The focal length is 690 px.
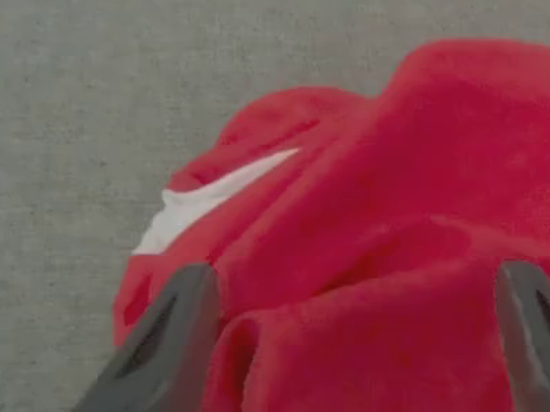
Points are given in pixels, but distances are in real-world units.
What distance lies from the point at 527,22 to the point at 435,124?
0.127 m

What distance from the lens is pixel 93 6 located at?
0.725ft

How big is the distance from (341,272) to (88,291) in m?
0.075

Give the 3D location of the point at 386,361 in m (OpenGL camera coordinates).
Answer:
(0.021, -0.029, -0.127)

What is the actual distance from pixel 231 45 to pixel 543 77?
106 millimetres

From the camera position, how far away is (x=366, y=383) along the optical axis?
12.7 cm

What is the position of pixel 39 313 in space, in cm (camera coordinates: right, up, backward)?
(-5.7, -2.6, -17.8)

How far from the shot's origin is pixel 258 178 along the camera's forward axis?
0.149 m

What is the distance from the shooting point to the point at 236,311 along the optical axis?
132mm

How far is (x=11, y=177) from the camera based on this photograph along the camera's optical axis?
0.192 m

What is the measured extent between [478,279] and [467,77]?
42mm

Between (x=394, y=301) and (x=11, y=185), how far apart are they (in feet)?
0.371

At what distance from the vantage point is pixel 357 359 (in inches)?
4.99

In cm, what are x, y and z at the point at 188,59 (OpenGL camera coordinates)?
(-2.6, 4.5, -21.4)

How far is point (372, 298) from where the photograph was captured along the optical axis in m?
0.127

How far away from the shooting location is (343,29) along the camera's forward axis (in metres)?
0.226

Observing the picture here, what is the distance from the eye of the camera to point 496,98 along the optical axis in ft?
0.456

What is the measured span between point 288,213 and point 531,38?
0.149 m
